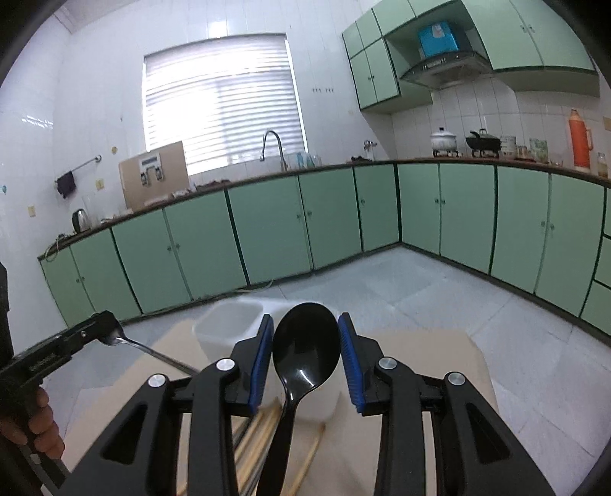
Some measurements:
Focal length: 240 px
> As seen in the photo, which lies farther from the camera: the black spoon seen at (307, 355) or the spot at pixel (109, 309)?
[A] the black spoon seen at (307, 355)
[B] the spot at pixel (109, 309)
[B]
> Please report the distance between the lens and the spot at pixel (185, 294).
[A] 0.4 m
[B] 1.5 m
[C] 0.7 m
[D] 3.0 m
[B]
> Verify: the spot at pixel (331, 81) has smaller depth from the camera than the spot at pixel (457, 266).
[A] Yes
[B] No
[B]
> Compute the depth of the spot at pixel (374, 197) in camera coordinates.
[A] 1.8 m
[B] 1.0 m
[A]
> What's the depth to the spot at pixel (313, 114)?
[A] 1.3 m
[B] 0.9 m
[C] 1.9 m
[D] 2.8 m
[C]
> Given 2.4 m, is the spot at pixel (343, 268) nearer the camera than that?
[A] No
[B] Yes
[B]
> How much distance lies between the spot at pixel (109, 309) and the black spoon seen at (307, 355), point to point?
[A] 1.2 m
[B] 1.9 m
[B]
